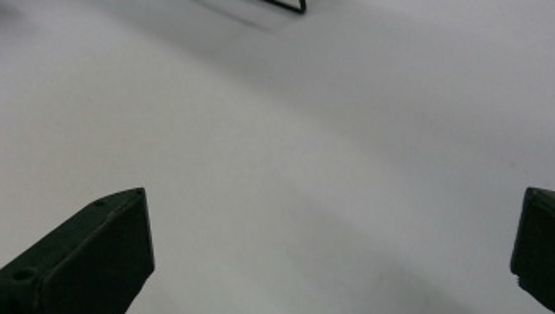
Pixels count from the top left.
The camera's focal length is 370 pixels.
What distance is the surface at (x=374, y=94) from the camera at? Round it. The surface at (x=374, y=94) sits about 20 cm away.
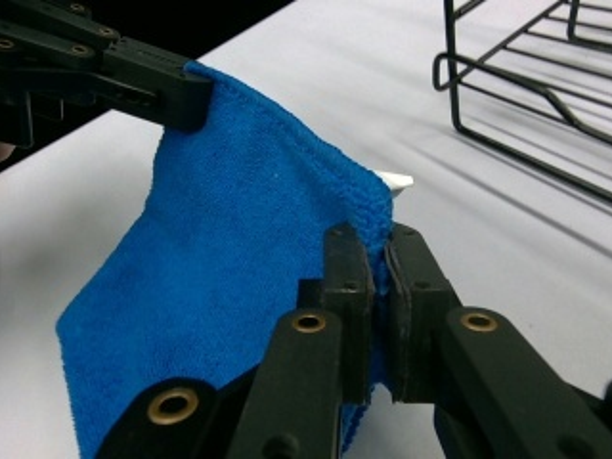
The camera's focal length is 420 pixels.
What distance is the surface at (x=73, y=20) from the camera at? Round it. The surface at (x=73, y=20) sits about 17 cm away.
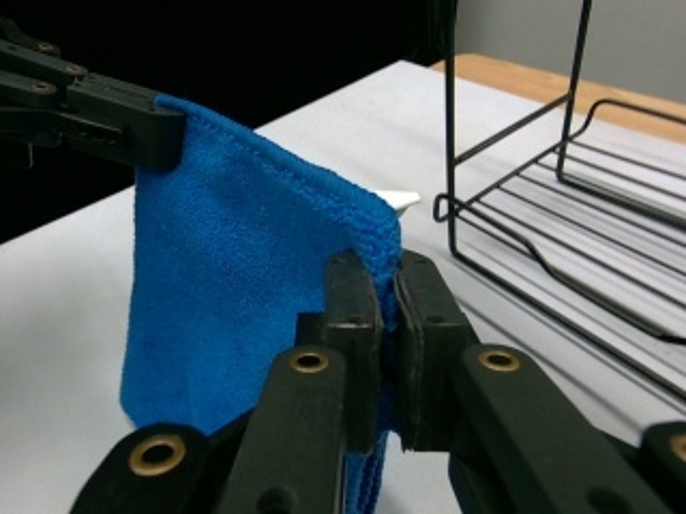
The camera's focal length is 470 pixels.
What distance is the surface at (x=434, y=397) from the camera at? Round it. The surface at (x=434, y=397) sits about 8 cm away.
